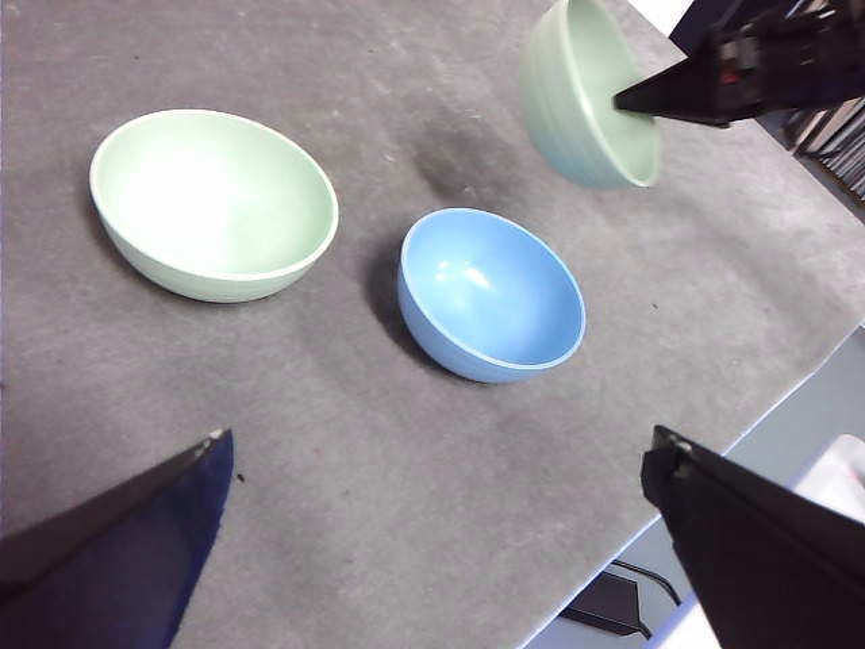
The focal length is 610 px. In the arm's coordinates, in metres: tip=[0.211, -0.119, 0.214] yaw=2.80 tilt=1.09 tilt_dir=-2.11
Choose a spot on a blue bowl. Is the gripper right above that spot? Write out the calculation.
Blue bowl: at (492, 291)
Where the gripper would land: below the picture
Gap right in the picture ≈ 0.116 m
Gap up in the picture ≈ 0.258 m
Picture right, in the arm's axes = (cos(yaw), sin(yaw)) = (cos(2.80), sin(2.80)) = (-0.942, 0.335)
Picture up, in the arm's axes = (-sin(yaw), cos(yaw)) = (-0.335, -0.942)
Move = gap right * picture right + gap up * picture up = 0.116 * (-0.942, 0.335) + 0.258 * (-0.335, -0.942) = (-0.196, -0.204) m
New position = tip + move = (0.211, -0.119) + (-0.196, -0.204) = (0.015, -0.323) m
Distance to move = sqrt((-0.196)^2 + (-0.204)^2) = 0.283 m
Lined up (within 0.02 m)? 0.283 >= 0.02, so no
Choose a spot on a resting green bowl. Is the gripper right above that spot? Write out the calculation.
Resting green bowl: at (215, 202)
Where the gripper would land: below the picture
Gap right in the picture ≈ -0.092 m
Gap up in the picture ≈ 0.267 m
Picture right, in the arm's axes = (cos(yaw), sin(yaw)) = (cos(2.80), sin(2.80)) = (-0.942, 0.335)
Picture up, in the arm's axes = (-sin(yaw), cos(yaw)) = (-0.335, -0.942)
Move = gap right * picture right + gap up * picture up = -0.092 * (-0.942, 0.335) + 0.267 * (-0.335, -0.942) = (-0.003, -0.282) m
New position = tip + move = (0.211, -0.119) + (-0.003, -0.282) = (0.208, -0.401) m
Distance to move = sqrt((-0.003)^2 + (-0.282)^2) = 0.282 m
Lined up (within 0.02 m)? 0.282 >= 0.02, so no
